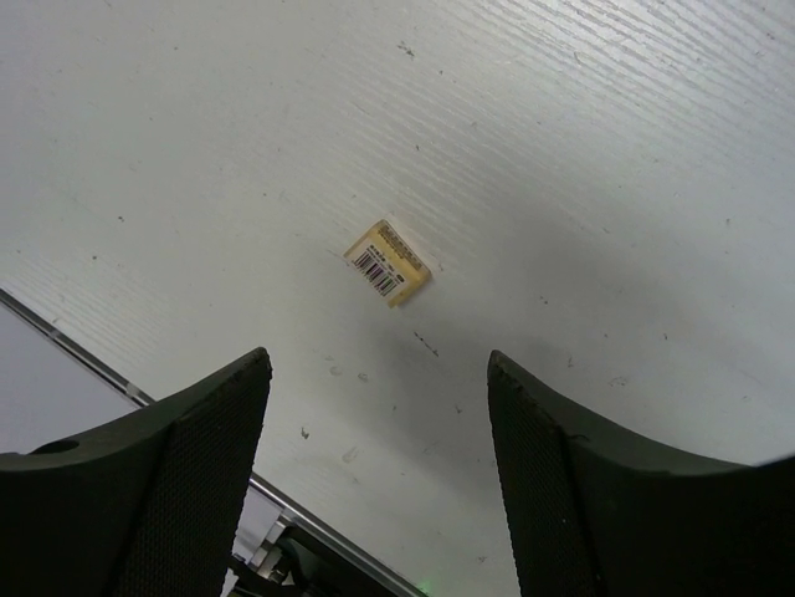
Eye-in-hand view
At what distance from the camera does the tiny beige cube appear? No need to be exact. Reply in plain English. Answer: Roughly 8 in from the viewpoint.
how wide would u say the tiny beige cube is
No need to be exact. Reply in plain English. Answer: Just about 1 in.
